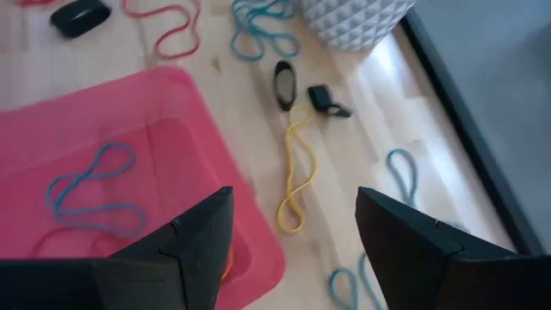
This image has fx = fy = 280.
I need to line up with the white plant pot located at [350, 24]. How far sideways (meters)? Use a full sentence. Measured left/right from the fingertips, the white plant pot located at [350, 24] sits 0.077 m right.
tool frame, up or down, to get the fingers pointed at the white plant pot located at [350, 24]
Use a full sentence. To aim directly at the white plant pot located at [350, 24], the end effector must shift, in its own frame, up.
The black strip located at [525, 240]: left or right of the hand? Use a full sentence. The lateral correction needed for the black strip located at [525, 240] is to the right.
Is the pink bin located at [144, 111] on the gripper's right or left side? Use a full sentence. For alignment with the pink bin located at [144, 111], the direction of travel is left.
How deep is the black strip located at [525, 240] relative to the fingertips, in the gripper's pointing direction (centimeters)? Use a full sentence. The remaining forward travel before the fingers are even with the black strip located at [525, 240] is 16.4 cm.
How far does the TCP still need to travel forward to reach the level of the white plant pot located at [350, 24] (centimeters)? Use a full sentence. Along the tool axis, the white plant pot located at [350, 24] sits beyond the tool tip by 25.7 cm.
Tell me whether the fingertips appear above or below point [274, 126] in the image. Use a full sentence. The fingertips appear below point [274, 126] in the image.
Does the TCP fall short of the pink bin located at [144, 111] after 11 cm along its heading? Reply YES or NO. YES
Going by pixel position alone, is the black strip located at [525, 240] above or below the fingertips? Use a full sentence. In the shot, the black strip located at [525, 240] is below the fingertips.
